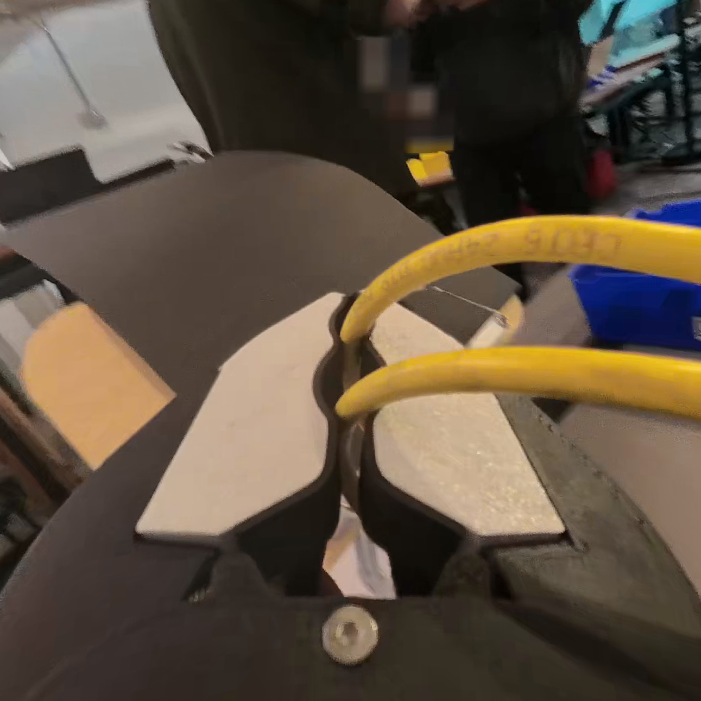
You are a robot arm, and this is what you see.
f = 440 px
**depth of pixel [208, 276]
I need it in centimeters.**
33.7 cm.

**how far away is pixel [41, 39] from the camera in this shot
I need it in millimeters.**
3444 mm.

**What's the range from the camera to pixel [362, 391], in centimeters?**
8.2 cm.

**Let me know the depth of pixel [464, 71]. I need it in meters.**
1.197 m.

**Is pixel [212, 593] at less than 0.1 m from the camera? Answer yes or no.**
Yes.

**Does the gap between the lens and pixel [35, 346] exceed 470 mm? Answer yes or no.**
No.

